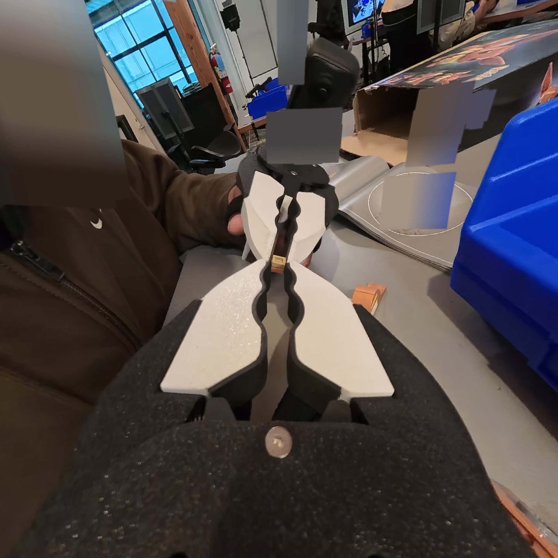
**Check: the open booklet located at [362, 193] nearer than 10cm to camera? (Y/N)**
N.

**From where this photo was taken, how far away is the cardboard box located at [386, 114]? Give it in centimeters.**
I'd estimate 52.1cm.

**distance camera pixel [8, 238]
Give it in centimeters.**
Pixel [8, 238] sits about 15.3cm away.

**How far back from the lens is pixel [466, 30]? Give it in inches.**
60.8in, roughly.

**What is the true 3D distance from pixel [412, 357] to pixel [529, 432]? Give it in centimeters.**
My estimate is 12.3cm.

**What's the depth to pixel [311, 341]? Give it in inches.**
I'd say 3.1in.

